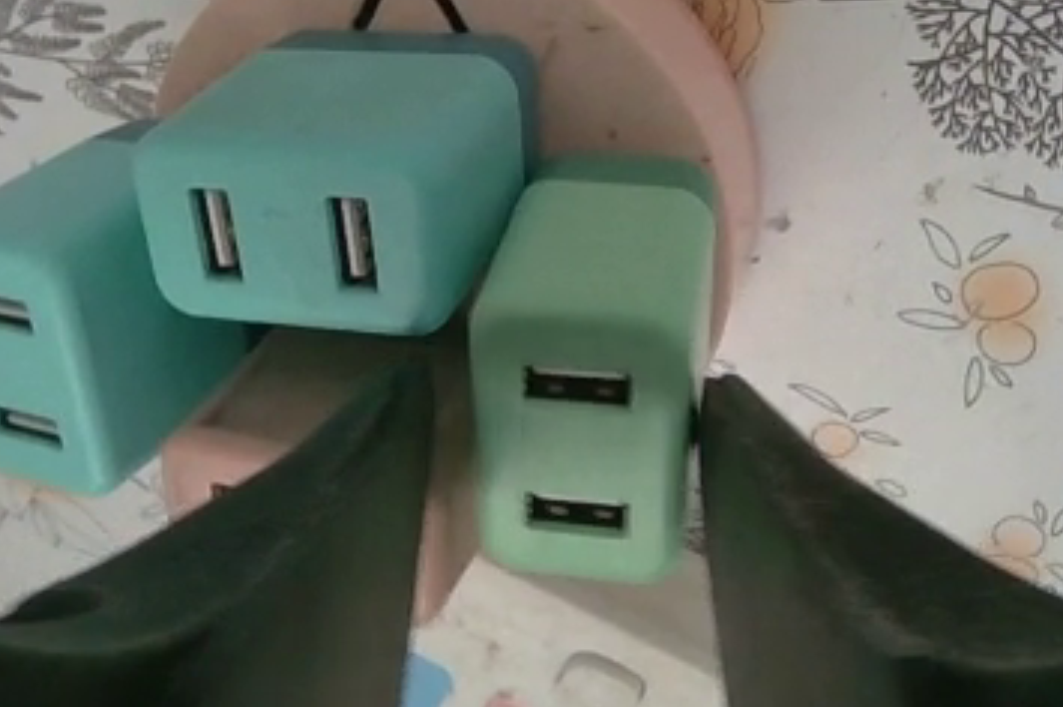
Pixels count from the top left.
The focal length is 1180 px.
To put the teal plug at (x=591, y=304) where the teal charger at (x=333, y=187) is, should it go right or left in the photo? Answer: Left
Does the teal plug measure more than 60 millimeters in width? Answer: No
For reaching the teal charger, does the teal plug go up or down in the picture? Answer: Up
